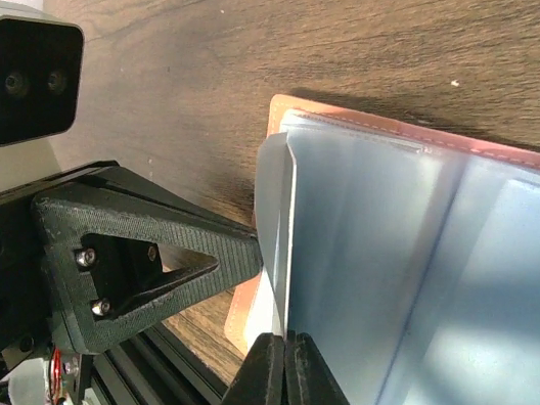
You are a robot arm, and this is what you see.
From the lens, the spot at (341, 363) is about 12.6 centimetres away.
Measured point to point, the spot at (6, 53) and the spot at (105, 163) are 8.4 centimetres apart.
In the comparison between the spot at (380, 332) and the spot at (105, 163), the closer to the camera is the spot at (380, 332).
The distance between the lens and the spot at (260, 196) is 14.8 centimetres.
